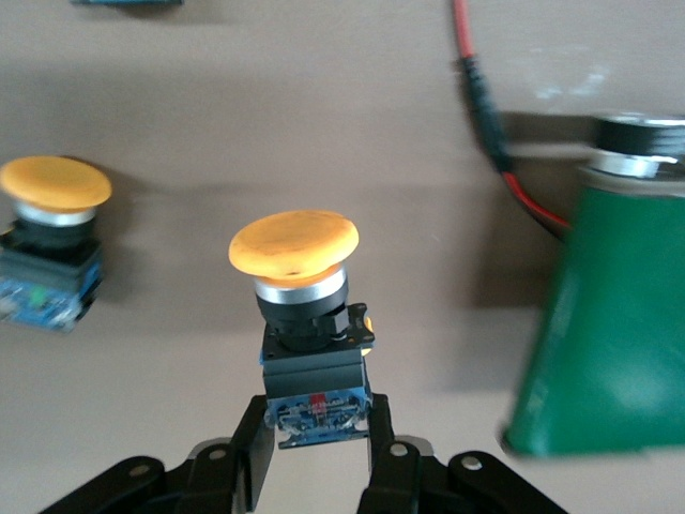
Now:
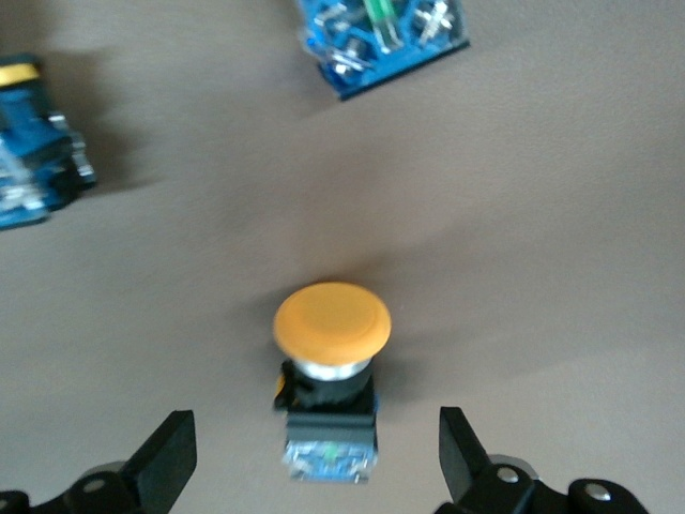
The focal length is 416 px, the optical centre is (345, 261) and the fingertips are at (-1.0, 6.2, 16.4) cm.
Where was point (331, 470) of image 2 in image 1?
[36, 315]
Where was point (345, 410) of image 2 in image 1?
[54, 258]
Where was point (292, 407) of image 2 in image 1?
[8, 244]
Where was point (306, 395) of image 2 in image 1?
[18, 234]
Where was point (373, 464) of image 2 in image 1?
[74, 314]
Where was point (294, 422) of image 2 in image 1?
[8, 259]
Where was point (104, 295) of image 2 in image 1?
out of view
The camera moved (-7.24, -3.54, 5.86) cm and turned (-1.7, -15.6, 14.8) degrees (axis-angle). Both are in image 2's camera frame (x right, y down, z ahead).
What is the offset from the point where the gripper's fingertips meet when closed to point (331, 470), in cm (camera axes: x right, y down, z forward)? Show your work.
Same point in image 1: (36, 315)
Lens distortion: small
Without the rotation = (36, 315) rotated by (1.7, 15.6, -14.8) degrees = (203, 349)
Parallax in x = 203 - 331 = -128 px
Pixels from centre = 203 - 345 = -142 px
Depth = (focal length * move right - pixels from centre * move ahead) / parallax = (416 * (-7.24) - (-142) * 5.86) / (-128) = (-3011.84 - (-832.12)) / (-128) = -2179.72 / (-128) = 17.0 cm
Right of the camera = (x - centre x) * depth / focal length = (331 - 345) * 17.0 / 416 = -0.6 cm
Down from the camera = (y - centre y) * depth / focal length = (470 - 261) * 17.0 / 416 = 8.5 cm
From the fingertips = (right, down, depth) - fingertips = (-0.6, 8.5, 17.0) - (-1.0, 6.2, 16.4) = (0.4, 2.3, 0.6) cm
Would the fingertips close on that exact spot? no
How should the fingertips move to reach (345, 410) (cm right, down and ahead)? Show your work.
Same point in image 1: (54, 258)
Lens distortion: small
Without the rotation = (54, 258) rotated by (1.7, 15.6, -14.8) degrees = (204, 298)
Parallax in x = 204 - 345 = -141 px
Pixels from centre = 204 - 345 = -141 px
Depth = (focal length * move right - pixels from centre * move ahead) / parallax = (416 * (-7.24) - (-141) * 5.86) / (-141) = (-3011.84 - (-826.26)) / (-141) = -2185.58 / (-141) = 15.5 cm
Right of the camera = (x - centre x) * depth / focal length = (345 - 345) * 15.5 / 416 = 0.0 cm
Down from the camera = (y - centre y) * depth / focal length = (410 - 261) * 15.5 / 416 = 5.6 cm
From the fingertips = (right, down, depth) - fingertips = (0.0, 5.6, 15.5) - (-1.0, 6.2, 16.4) = (1.0, -0.6, -0.9) cm
Would the fingertips close on that exact spot? yes
